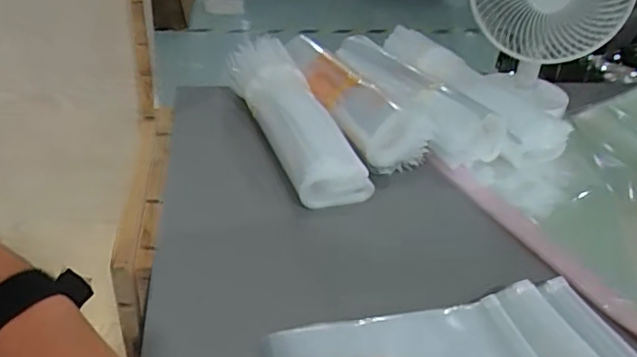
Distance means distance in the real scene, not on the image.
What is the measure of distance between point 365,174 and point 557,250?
0.201 m

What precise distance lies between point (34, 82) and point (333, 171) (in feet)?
1.272

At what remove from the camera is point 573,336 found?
1.374ft

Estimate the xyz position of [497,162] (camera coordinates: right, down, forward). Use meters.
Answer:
(0.206, -0.018, 0.651)

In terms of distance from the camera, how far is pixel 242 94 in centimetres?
72.5

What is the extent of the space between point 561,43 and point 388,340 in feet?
1.731

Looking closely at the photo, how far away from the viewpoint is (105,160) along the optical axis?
2.509 ft

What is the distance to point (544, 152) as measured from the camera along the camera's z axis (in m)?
0.659

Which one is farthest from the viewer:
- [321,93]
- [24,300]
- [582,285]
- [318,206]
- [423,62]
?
[423,62]

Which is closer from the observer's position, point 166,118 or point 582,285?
point 582,285

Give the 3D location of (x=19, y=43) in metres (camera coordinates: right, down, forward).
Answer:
(-0.339, -0.154, 0.641)

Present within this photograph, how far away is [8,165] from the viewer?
2.508ft

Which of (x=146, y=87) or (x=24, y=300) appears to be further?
(x=146, y=87)

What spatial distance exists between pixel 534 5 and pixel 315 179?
0.375 metres

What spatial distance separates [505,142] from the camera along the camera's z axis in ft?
2.100

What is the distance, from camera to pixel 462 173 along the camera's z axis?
64.3 cm

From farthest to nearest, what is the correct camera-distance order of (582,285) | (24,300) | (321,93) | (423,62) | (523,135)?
(423,62) > (321,93) > (523,135) > (582,285) > (24,300)

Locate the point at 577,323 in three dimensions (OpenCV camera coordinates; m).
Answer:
(0.197, 0.110, 0.431)

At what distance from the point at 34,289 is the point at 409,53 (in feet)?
2.052

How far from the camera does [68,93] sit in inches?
26.95

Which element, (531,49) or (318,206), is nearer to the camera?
(318,206)

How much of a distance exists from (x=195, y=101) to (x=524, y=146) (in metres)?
0.448

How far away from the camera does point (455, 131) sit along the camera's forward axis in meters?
0.613
